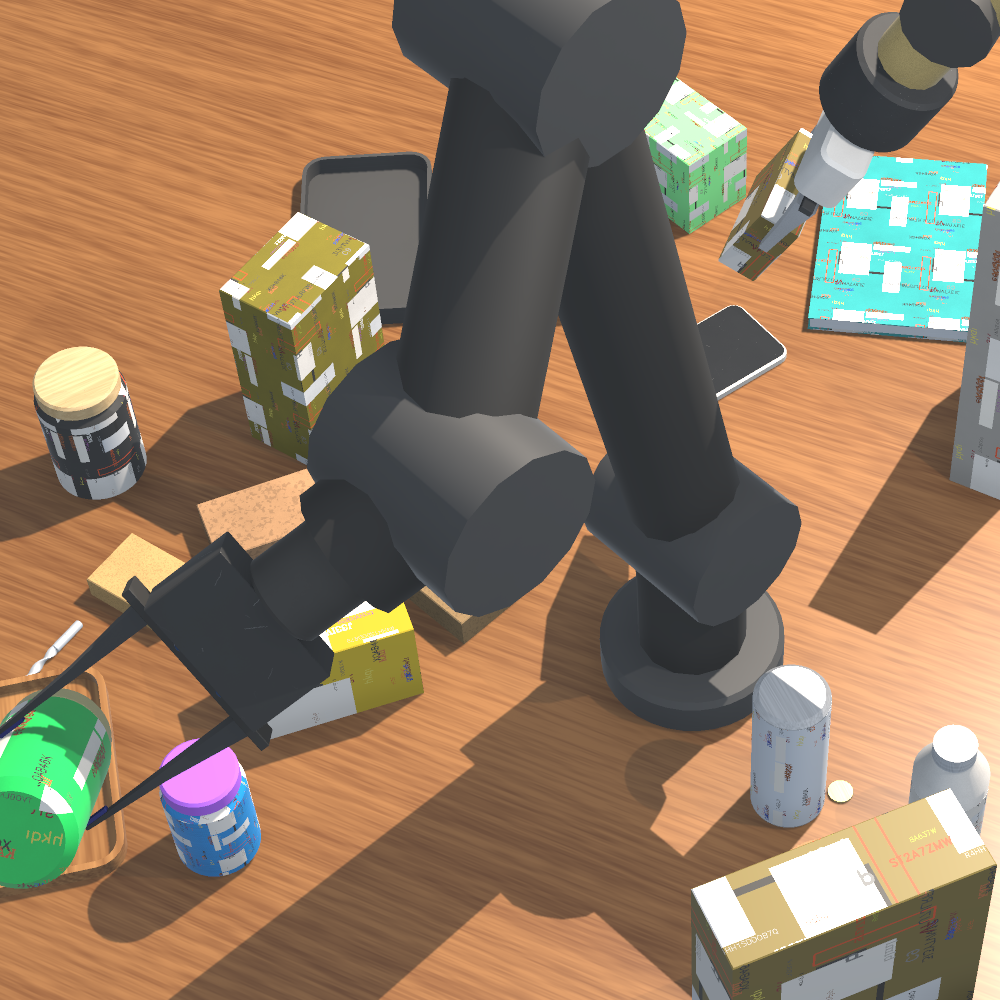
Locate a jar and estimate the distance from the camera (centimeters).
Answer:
(49, 785), 127.3 centimeters

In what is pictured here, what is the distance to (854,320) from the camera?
78.67 inches

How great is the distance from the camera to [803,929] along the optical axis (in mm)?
1421

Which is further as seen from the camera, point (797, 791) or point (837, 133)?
point (797, 791)

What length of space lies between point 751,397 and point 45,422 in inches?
22.29

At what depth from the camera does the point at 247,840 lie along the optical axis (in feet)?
5.594

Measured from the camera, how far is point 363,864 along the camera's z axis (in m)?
1.722

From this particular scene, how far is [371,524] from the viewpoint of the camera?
4.084 feet

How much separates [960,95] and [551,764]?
0.790 metres

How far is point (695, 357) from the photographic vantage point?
148.4cm

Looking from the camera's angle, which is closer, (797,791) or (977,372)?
(797,791)

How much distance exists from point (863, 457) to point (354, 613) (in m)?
0.444

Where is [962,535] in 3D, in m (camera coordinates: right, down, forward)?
(0.357, 0.027, 1.870)

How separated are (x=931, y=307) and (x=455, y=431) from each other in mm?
872

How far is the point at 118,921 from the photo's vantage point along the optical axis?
5.600 feet

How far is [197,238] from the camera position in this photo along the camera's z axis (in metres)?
2.130

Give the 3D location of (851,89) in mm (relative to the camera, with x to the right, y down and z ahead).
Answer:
(221, -258, 1519)
